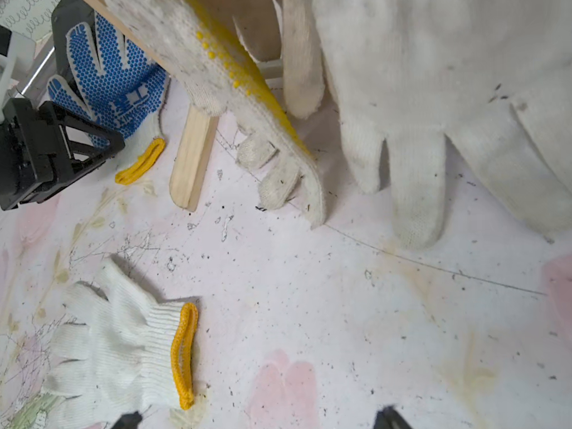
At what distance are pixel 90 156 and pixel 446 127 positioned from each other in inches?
11.87

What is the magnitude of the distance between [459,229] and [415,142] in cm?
5.6

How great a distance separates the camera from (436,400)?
0.657 feet

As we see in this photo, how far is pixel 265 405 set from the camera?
0.809ft

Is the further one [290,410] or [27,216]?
[27,216]

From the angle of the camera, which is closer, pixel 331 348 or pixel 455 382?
pixel 455 382

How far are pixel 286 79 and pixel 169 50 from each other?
65mm

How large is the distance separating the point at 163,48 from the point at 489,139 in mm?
160

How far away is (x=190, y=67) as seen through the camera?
0.568 feet

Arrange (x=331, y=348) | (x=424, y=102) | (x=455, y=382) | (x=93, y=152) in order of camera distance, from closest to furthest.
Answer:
(x=424, y=102), (x=455, y=382), (x=331, y=348), (x=93, y=152)

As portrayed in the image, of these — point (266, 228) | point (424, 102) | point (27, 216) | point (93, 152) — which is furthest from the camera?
point (27, 216)

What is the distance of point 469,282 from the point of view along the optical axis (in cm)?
20.7

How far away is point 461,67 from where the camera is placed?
0.15 meters

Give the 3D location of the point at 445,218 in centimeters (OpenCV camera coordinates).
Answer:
(8.9, 0.2, 22.2)

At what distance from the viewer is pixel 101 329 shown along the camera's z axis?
338 millimetres

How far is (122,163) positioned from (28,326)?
0.735 feet

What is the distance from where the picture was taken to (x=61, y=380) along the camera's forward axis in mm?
357

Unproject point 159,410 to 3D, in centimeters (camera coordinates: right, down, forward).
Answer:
(-10.3, 14.8, 29.2)

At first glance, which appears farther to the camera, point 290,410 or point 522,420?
point 290,410

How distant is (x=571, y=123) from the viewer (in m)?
0.18

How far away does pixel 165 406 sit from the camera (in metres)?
0.29

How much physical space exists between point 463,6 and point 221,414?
0.26 m

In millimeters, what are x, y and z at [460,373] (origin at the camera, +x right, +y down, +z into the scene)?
(87, 75, 198)
